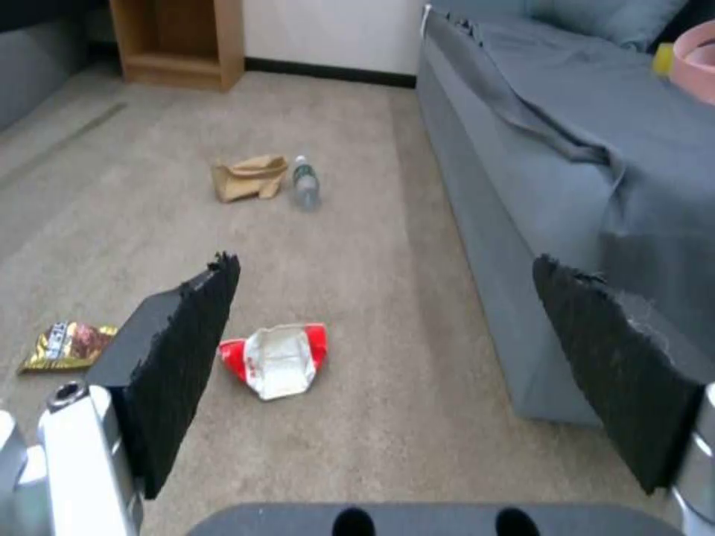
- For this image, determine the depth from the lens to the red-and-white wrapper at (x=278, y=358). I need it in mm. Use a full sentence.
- Looking through the camera, the red-and-white wrapper at (x=278, y=358) is about 526mm away.
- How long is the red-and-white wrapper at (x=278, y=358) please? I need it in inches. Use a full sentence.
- The overall length of the red-and-white wrapper at (x=278, y=358) works out to 5.4in.
